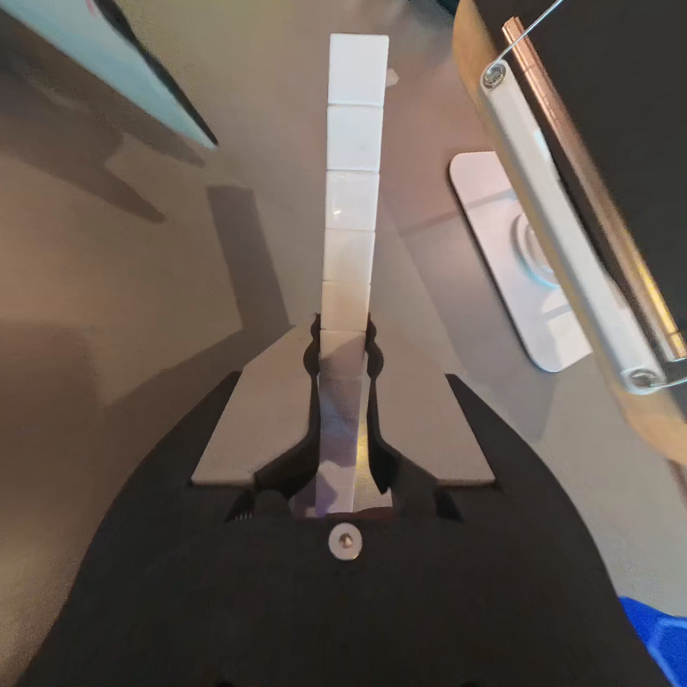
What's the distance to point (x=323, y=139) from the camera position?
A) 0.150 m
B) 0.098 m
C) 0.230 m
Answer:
C
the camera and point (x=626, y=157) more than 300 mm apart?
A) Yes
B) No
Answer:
B
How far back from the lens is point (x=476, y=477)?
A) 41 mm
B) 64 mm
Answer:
B
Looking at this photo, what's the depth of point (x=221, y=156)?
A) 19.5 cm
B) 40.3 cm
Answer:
A
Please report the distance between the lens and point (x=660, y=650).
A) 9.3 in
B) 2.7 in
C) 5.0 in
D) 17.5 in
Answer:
C
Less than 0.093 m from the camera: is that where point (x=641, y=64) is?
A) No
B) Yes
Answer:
A
